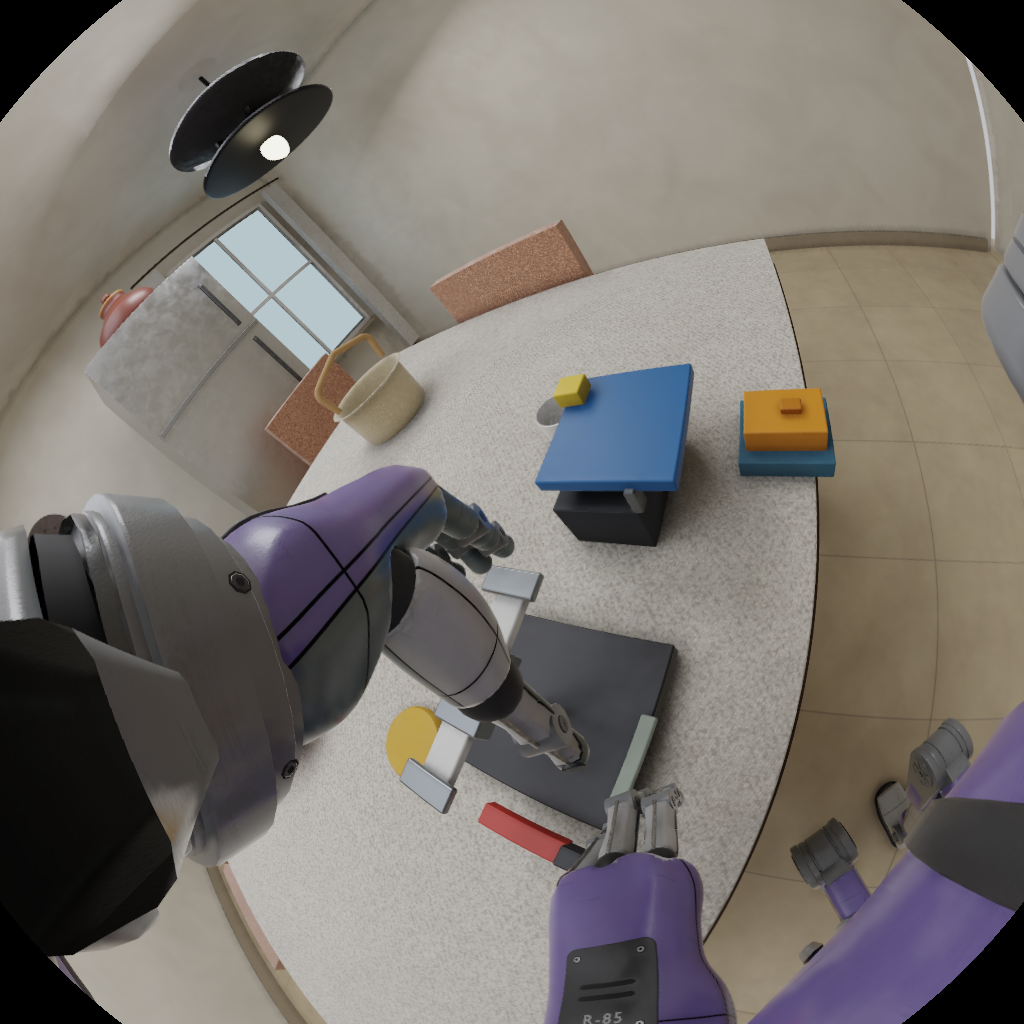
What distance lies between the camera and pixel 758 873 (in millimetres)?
478

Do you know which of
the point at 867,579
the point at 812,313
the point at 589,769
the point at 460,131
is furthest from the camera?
the point at 460,131

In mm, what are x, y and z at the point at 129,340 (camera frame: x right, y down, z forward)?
(-1790, -803, 1047)

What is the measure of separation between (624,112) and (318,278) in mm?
2738

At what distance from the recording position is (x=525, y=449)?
55.6 cm

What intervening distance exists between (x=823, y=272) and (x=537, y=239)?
1771mm

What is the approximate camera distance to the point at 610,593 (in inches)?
14.14

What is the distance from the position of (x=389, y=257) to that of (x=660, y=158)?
7.625 feet

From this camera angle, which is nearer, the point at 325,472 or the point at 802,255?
the point at 325,472

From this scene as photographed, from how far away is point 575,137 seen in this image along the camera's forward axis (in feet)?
4.87

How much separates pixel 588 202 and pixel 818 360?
1714 millimetres

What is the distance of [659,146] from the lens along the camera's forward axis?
4.471 feet

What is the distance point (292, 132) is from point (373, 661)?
240.6cm

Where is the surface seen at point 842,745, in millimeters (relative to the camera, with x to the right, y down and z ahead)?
(768, 543, 548)

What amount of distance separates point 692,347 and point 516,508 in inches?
13.47

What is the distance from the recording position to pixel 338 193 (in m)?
2.20

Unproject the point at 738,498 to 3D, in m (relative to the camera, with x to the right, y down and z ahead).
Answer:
(0.219, -0.013, 0.332)

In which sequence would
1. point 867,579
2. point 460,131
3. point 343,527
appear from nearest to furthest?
point 343,527, point 867,579, point 460,131

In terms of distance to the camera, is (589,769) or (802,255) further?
(802,255)

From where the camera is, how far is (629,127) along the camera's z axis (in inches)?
51.95

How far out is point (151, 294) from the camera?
3.543 feet

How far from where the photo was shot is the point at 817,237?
53.04 inches

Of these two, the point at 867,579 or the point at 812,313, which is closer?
the point at 867,579
